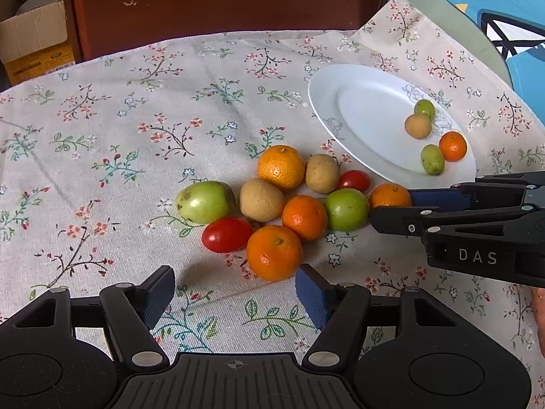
Prompt: Find the depth of the tomato.
A: 106 mm
B: 295 mm
C: 176 mm
D: 492 mm
Response: C

Prompt: how long the tomato is?
A: 32 mm
B: 116 mm
C: 17 mm
D: 61 mm
Response: A

Prompt: In terms of depth, which comes first from the camera: the orange or the cardboard box?
A: the cardboard box
B: the orange
Response: B

Prompt: How wide do my fingers need to spread to hold the tomato?
A: 39 mm
B: 21 mm
Response: B

